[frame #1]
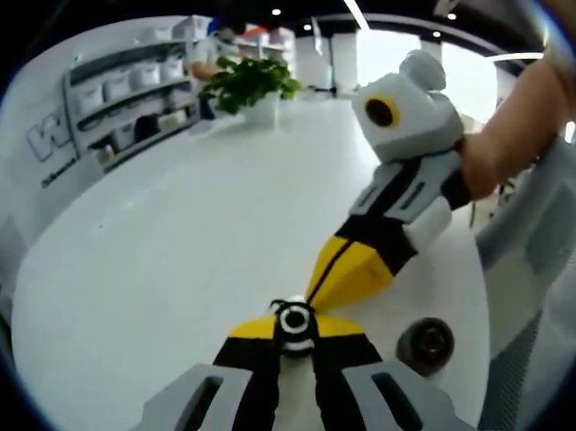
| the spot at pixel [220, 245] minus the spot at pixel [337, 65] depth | -145 inches |
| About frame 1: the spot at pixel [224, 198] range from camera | 11 inches |
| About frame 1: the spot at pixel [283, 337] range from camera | 4 inches |
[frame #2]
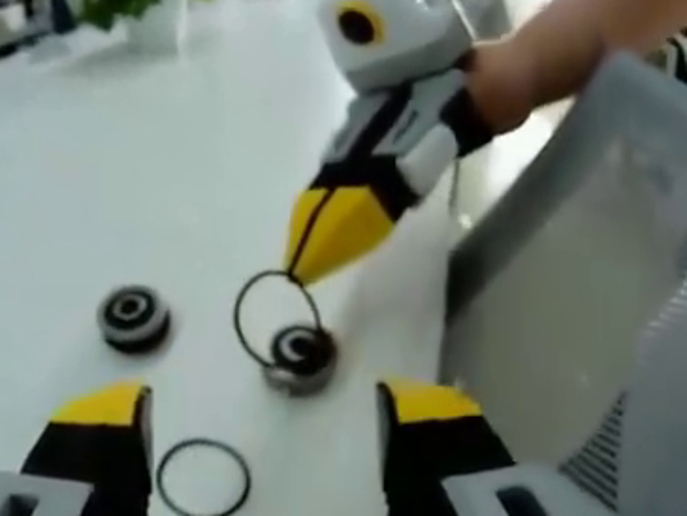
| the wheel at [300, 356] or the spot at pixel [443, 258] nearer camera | the wheel at [300, 356] |
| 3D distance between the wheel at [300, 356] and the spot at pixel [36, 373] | 6 inches |
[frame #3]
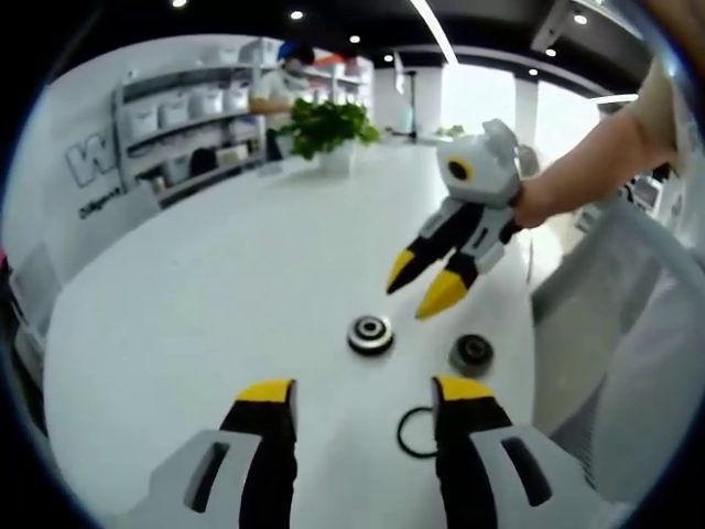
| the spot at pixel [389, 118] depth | 167 inches |
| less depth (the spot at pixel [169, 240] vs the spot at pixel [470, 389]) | the spot at pixel [470, 389] |
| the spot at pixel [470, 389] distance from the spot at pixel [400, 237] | 13 inches |
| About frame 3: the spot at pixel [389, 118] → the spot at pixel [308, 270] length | 204 inches |
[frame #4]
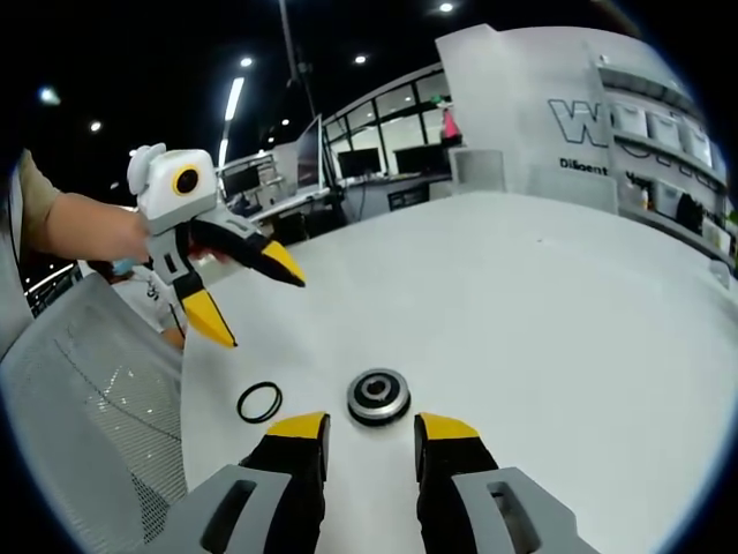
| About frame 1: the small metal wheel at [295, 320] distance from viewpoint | 5 inches |
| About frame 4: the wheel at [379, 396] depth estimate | 6 inches |
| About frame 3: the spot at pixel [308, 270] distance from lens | 13 inches |
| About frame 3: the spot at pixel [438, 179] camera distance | 28 inches |
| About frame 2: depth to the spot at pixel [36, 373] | 7 inches |
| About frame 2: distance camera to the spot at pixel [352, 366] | 9 inches |
